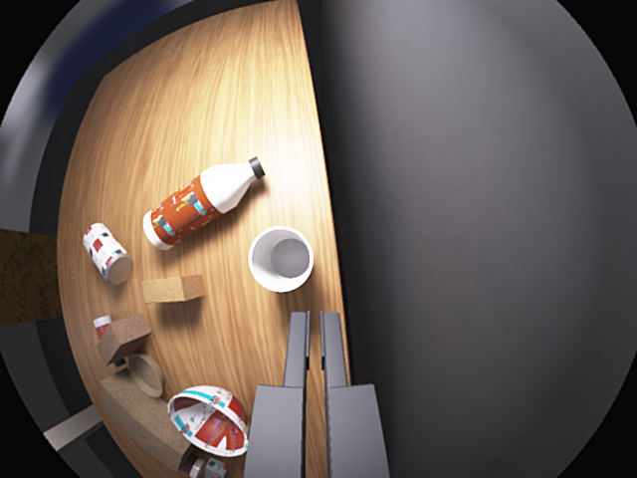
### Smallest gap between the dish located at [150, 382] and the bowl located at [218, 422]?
5.7 centimetres

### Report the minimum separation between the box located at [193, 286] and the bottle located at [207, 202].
4.2 centimetres

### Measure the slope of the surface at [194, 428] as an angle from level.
75°

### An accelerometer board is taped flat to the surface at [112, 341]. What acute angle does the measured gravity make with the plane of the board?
89°

